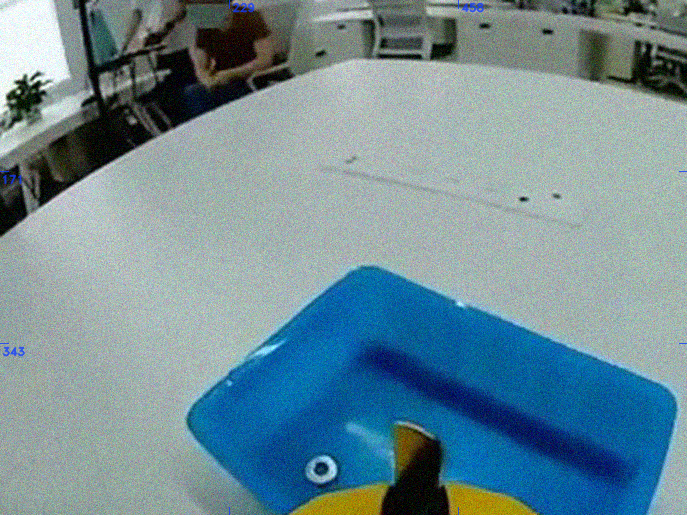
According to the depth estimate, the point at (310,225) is 37 cm from the camera.
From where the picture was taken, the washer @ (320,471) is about 19 cm away.
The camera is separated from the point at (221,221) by 41 cm.
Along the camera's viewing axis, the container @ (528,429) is 18 cm out.
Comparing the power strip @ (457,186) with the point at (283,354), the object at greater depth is the power strip @ (457,186).
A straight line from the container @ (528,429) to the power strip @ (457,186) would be 26 cm long.
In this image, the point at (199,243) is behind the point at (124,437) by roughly 16 cm.
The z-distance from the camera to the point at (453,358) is 20 cm.
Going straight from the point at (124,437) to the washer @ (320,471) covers 13 cm.
